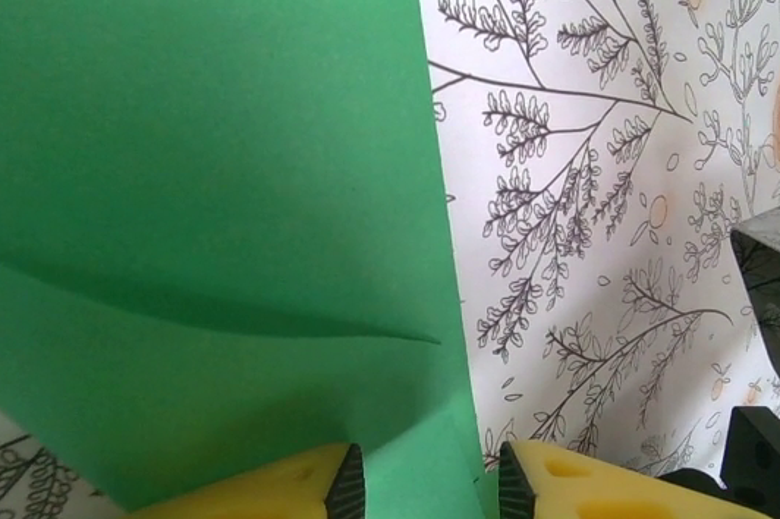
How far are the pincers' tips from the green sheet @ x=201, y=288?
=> around 4.7 centimetres
